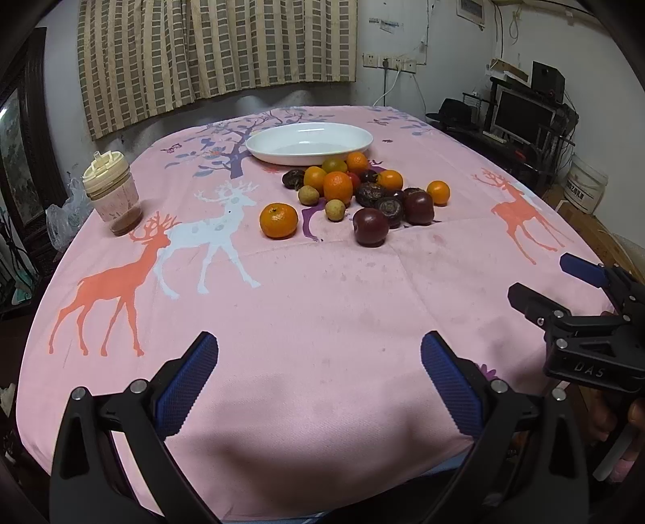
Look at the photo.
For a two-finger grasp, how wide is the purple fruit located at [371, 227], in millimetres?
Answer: 39 millimetres.
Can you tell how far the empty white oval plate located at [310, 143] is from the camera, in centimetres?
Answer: 50.3 centimetres.
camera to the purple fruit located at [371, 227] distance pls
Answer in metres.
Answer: 0.248 metres.
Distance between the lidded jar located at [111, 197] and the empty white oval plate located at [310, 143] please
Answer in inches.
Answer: 16.2 inches.
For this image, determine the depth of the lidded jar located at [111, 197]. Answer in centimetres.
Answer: 25.4 centimetres.
